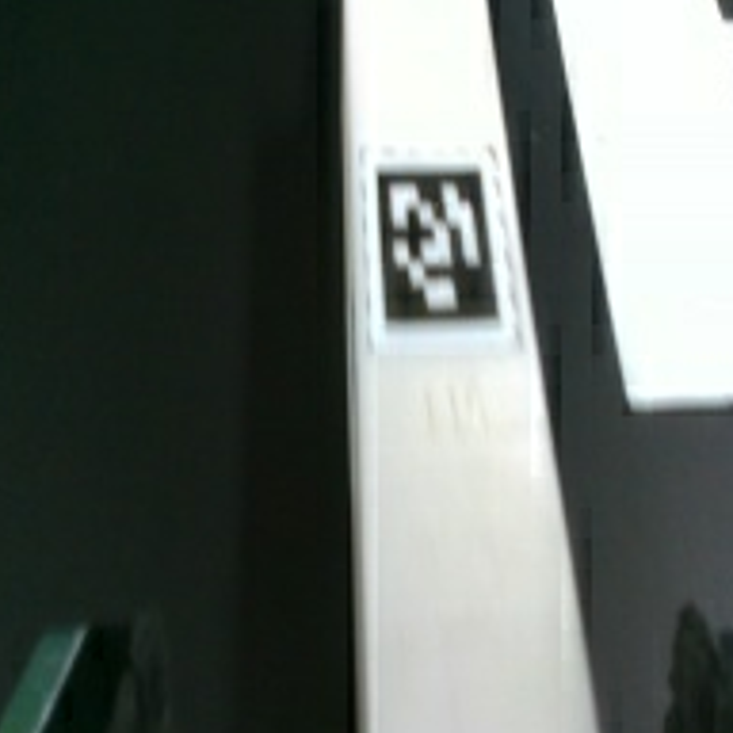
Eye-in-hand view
The range from the camera to the surface at (681, 51) is 17.3 cm.
The vector from the surface at (364, 433) to the surface at (173, 628) has a length of 4.7 cm.
Of the surface at (387, 723) and the surface at (208, 265), the more distant from the viewpoint is the surface at (208, 265).
Of the pair the surface at (173, 628) and the surface at (364, 433), the one farther out is the surface at (173, 628).
Between the surface at (551, 383) and the surface at (704, 28), the one that lies farther from the camera is the surface at (704, 28).
